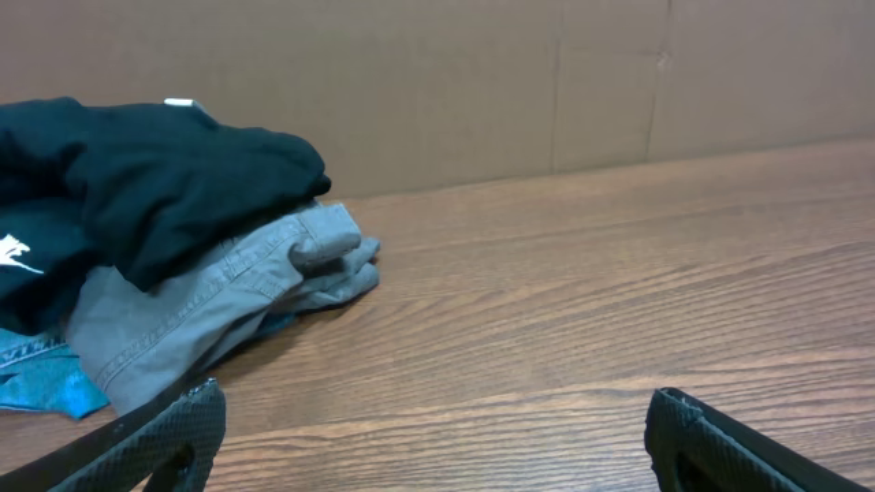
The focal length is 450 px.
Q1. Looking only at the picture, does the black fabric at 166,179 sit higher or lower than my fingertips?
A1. The black fabric at 166,179 is higher in the picture.

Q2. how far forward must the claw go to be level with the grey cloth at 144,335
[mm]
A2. 173 millimetres ahead.

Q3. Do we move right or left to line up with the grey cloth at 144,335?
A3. Left!

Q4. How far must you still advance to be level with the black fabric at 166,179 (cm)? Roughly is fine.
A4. 21 centimetres.

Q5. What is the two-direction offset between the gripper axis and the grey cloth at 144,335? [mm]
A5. You'd move 202 millimetres left and 115 millimetres down.

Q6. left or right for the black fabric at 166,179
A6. Left, as far as I can tell.

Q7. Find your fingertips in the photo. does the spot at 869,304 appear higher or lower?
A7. In the photo, the spot at 869,304 appears higher than the fingertips.

